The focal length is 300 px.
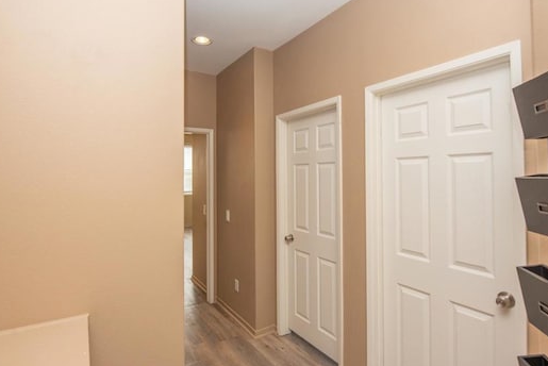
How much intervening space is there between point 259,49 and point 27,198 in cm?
234

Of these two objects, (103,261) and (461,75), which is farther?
(461,75)

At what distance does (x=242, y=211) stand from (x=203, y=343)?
125cm

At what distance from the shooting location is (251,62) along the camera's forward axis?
9.43ft

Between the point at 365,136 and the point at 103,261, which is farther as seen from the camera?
the point at 365,136

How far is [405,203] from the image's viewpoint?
1.84m

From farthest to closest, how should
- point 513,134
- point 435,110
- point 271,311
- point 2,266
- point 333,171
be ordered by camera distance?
point 271,311, point 333,171, point 435,110, point 513,134, point 2,266

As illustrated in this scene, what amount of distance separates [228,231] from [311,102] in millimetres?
1726

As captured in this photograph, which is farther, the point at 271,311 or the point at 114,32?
the point at 271,311

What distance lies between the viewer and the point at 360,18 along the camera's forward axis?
1.98 metres

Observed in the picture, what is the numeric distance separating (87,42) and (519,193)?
174 centimetres

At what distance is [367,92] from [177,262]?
153 centimetres

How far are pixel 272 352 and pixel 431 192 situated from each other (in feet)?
6.29

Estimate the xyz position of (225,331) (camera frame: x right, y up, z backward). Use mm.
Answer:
(-483, -1464, -3046)

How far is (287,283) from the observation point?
293 cm

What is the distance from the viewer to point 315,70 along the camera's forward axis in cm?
238

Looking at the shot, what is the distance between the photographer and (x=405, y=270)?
6.10ft

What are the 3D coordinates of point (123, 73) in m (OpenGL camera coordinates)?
(-0.59, 0.43, -1.18)

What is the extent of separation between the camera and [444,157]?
1630mm

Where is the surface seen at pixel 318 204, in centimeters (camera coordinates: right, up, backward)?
(38, -18, -255)

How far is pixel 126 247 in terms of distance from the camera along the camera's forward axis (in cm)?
120

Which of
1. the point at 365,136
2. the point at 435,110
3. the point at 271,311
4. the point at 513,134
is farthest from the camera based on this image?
the point at 271,311

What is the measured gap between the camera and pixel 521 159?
1.30m
